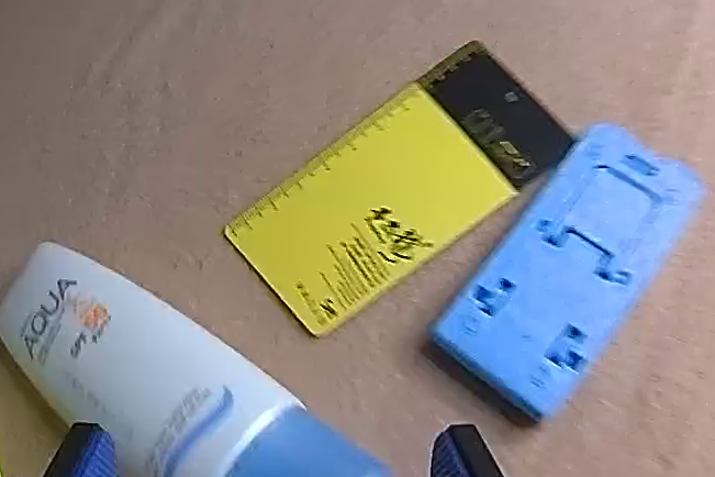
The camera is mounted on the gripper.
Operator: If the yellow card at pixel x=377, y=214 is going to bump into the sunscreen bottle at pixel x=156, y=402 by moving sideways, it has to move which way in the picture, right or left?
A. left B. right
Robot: A. left
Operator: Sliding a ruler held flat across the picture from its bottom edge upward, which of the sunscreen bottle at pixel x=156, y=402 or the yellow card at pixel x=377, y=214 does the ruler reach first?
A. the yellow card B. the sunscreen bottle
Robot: B. the sunscreen bottle
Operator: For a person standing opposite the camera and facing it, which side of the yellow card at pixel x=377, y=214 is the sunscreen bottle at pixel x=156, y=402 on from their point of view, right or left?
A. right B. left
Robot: A. right
